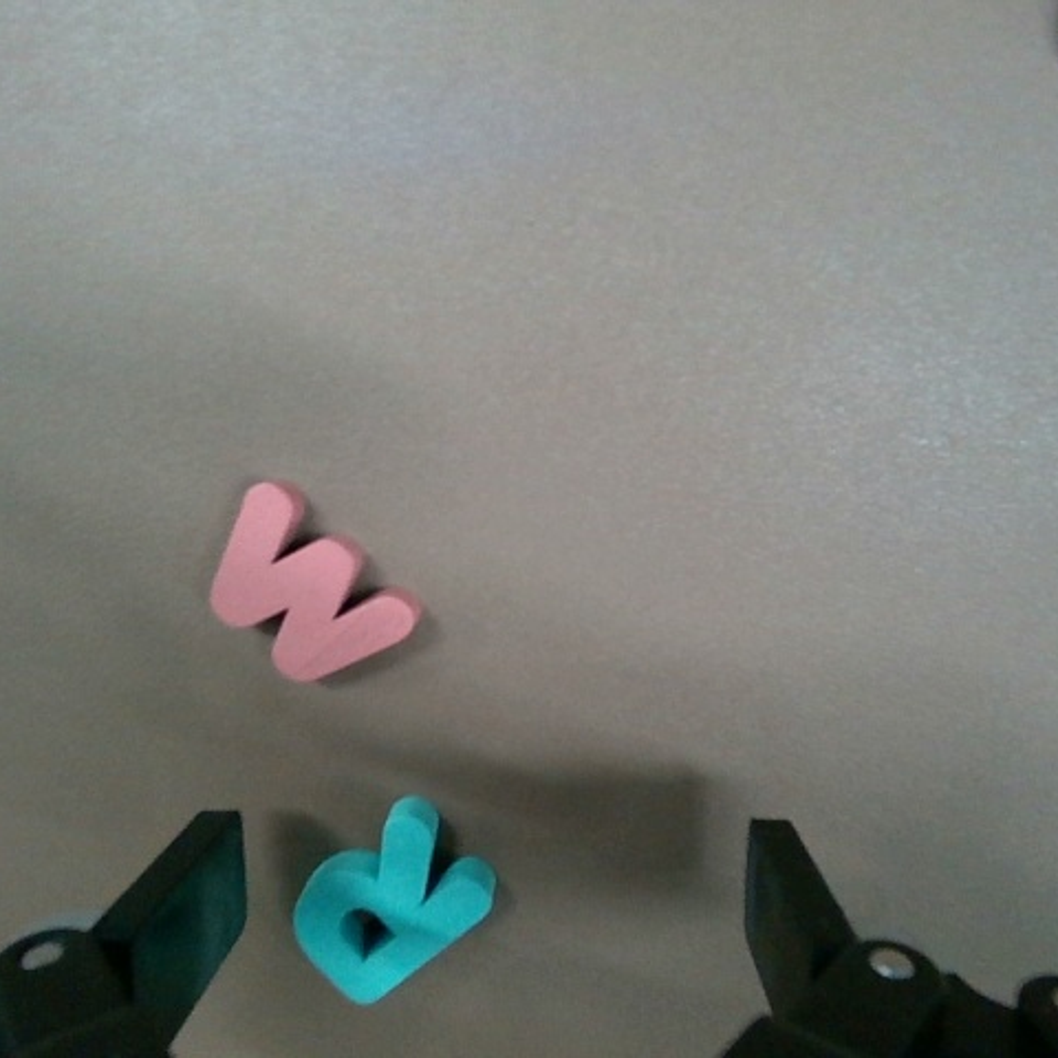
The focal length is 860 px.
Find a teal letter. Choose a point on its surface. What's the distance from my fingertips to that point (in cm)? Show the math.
Where the fingertips would meet: at (497, 861), depth: about 16.4 cm
Teal letter: at (391, 904), depth: about 15.4 cm
Forward = object depth - fingertip depth = 15.4 - 16.4 = -1.0 cm
Right of the fingertips: about -1.9 cm
Down from the fingertips: about 0.4 cm
Distance = sqrt(forward^2 + right^2 + down^2) = sqrt((-1.0)^2 + (-1.9)^2 + 0.4^2) = 2.2 cm
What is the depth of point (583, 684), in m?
0.156
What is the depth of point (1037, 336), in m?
0.148
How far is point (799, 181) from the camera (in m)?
0.143
